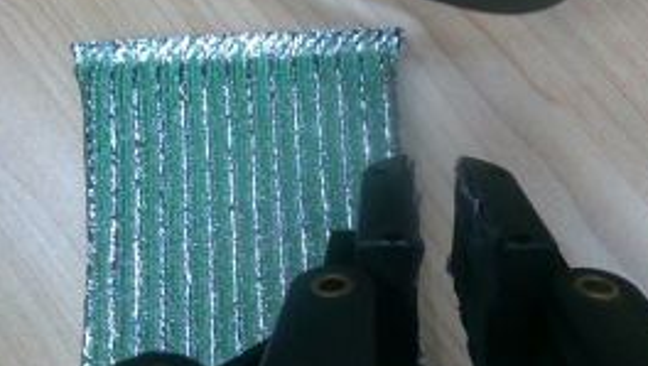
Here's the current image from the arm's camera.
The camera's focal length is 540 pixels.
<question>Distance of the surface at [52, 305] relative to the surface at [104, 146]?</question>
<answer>about 46 mm</answer>
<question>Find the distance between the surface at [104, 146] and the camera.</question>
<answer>about 159 mm</answer>
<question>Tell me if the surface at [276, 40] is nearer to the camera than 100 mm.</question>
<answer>no</answer>
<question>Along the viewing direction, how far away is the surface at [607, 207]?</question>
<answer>about 155 mm</answer>
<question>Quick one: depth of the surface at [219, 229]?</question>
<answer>about 153 mm</answer>
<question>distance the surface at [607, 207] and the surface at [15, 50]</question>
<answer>about 185 mm</answer>
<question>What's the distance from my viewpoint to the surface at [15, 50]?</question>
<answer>about 169 mm</answer>
